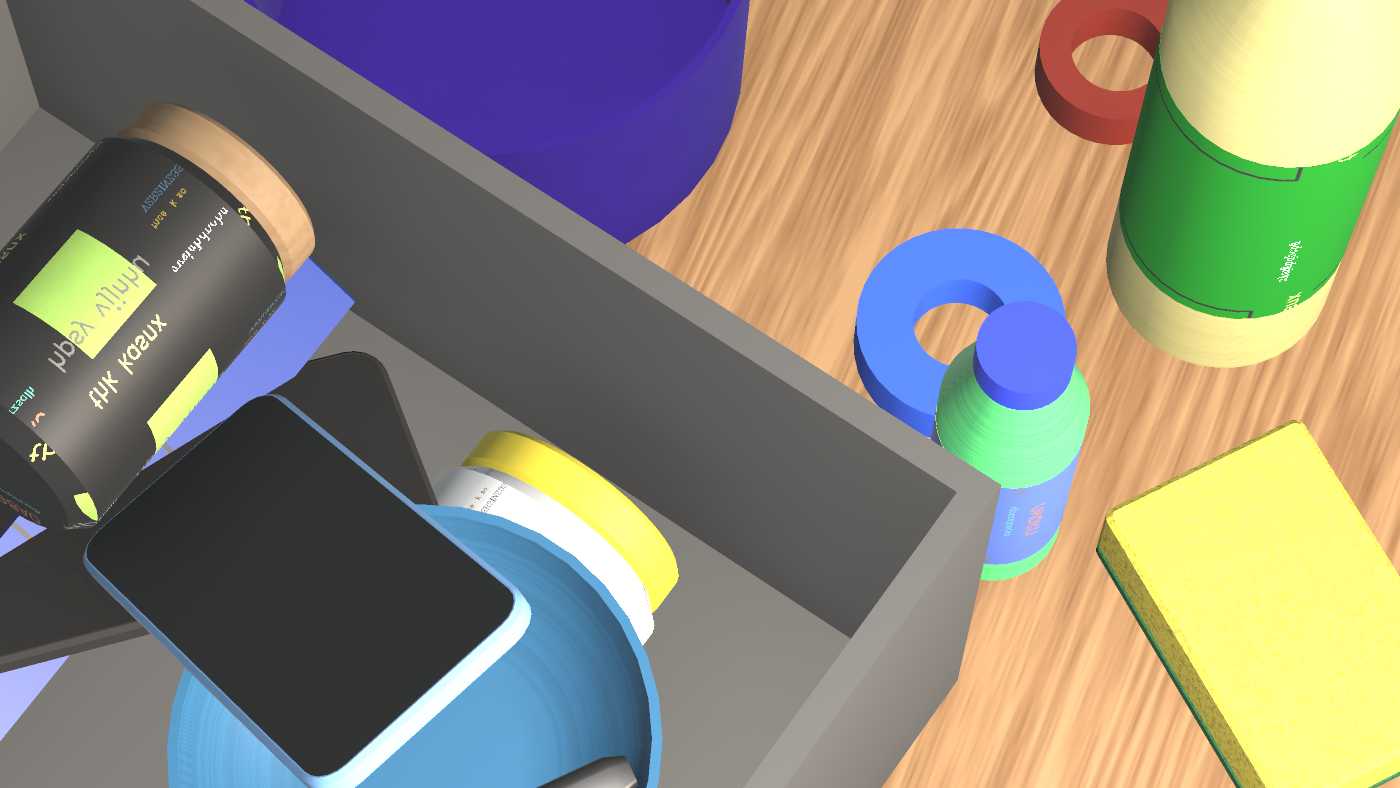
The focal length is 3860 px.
camera depth of the jar at pixel (133, 304)	110.7 centimetres.
measured depth of the surface at (261, 458)	114.0 centimetres.
the bottle at pixel (1018, 426) distance from lens	116.0 centimetres.
the phone at pixel (306, 592) observed depth	108.8 centimetres.
the phone at pixel (306, 592) → the bottle at pixel (1018, 426) length	22.4 centimetres.
depth reading for the surface at (61, 620)	114.1 centimetres.
dist the jar at pixel (133, 304) to the surface at (1310, 690)	38.9 centimetres.
